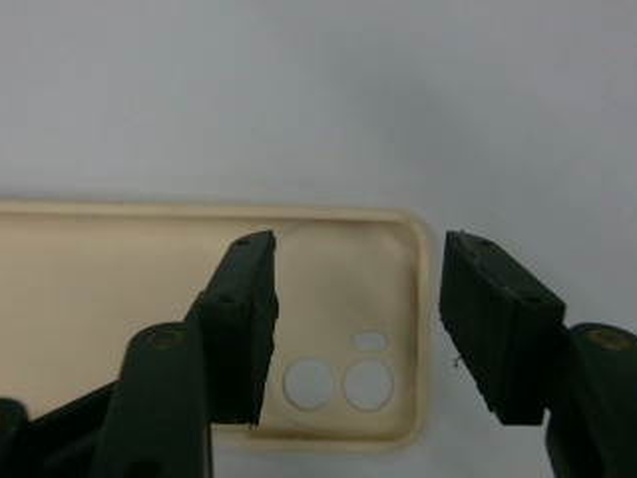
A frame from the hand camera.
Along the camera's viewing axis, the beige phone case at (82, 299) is 0.15 m out.
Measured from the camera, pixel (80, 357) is 0.15 m away.
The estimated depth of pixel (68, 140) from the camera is 0.15 m.
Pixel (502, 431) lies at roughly 0.15 m from the camera.
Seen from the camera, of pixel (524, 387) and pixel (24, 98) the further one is pixel (24, 98).
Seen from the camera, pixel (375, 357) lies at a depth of 0.15 m.
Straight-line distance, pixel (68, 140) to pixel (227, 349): 0.12 m.
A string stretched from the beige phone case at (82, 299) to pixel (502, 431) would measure 0.16 m.
